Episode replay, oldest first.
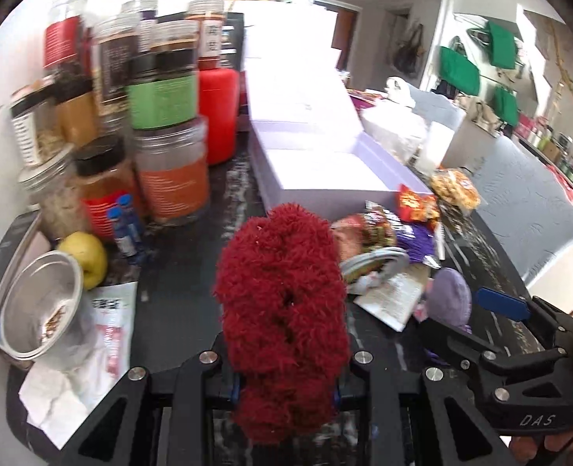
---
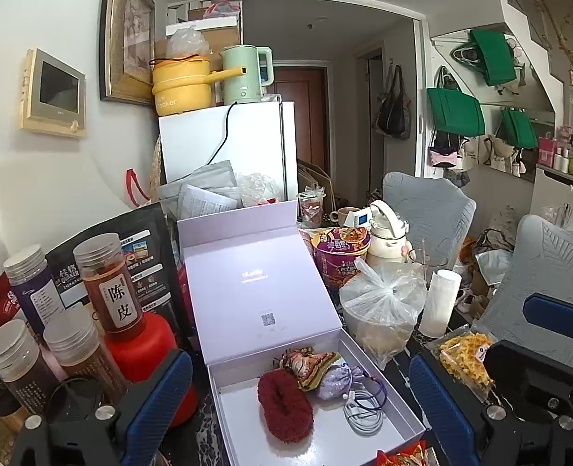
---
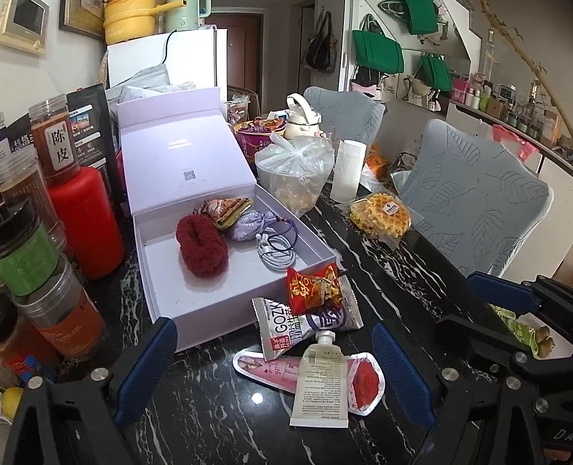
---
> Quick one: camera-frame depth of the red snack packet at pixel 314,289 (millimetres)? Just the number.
252
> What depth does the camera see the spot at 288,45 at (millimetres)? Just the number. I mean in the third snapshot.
2690
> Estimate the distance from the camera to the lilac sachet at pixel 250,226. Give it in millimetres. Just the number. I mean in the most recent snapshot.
380
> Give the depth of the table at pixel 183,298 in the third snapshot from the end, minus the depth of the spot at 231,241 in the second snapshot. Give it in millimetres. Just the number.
-328
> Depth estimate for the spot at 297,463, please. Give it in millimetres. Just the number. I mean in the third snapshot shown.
159
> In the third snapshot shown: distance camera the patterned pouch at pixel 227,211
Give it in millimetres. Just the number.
377
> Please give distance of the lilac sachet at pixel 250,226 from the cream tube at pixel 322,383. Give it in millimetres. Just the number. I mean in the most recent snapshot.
243
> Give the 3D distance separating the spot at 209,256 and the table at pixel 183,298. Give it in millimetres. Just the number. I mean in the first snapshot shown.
53
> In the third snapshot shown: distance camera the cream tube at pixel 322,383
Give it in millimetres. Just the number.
211
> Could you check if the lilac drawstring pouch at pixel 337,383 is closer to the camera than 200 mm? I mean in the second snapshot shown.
no
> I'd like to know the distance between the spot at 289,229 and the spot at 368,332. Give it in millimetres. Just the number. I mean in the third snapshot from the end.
153
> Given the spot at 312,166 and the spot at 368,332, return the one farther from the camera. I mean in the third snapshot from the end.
spot at 312,166
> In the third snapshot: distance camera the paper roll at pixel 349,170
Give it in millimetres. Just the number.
485
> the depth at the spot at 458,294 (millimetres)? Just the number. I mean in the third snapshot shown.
337
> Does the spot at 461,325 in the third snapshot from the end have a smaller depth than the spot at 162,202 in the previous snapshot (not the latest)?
yes
